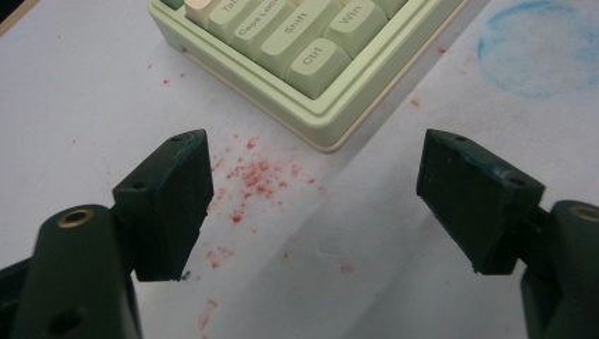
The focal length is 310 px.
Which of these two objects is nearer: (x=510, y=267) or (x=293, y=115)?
(x=510, y=267)

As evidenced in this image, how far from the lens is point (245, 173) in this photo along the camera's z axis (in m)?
0.144

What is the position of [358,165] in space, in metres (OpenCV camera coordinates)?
(0.024, -0.002, 0.128)

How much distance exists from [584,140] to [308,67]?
101 mm

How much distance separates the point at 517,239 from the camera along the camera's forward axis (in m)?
0.074

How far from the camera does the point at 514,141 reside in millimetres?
113

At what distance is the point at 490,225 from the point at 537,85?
78 mm

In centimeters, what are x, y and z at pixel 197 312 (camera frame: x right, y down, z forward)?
(-4.3, 5.8, 12.4)

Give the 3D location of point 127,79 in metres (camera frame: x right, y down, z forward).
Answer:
(-0.115, -0.061, 0.202)

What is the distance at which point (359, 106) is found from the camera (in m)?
0.126

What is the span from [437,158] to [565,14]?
0.096m

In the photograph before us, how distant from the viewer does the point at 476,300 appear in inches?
3.83

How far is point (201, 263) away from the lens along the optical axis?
0.133 metres

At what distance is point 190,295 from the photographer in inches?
5.05

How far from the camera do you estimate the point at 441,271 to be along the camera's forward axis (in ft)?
0.340

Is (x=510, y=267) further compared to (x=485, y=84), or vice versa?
(x=485, y=84)

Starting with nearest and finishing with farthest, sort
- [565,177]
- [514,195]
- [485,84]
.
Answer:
[514,195], [565,177], [485,84]

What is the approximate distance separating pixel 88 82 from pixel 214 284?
18.3 centimetres

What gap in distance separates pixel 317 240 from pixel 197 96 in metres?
0.110

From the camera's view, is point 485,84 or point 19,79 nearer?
point 485,84

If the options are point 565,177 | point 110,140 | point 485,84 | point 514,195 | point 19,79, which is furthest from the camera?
point 19,79

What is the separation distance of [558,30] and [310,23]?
0.101 metres

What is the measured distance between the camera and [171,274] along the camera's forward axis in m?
0.077
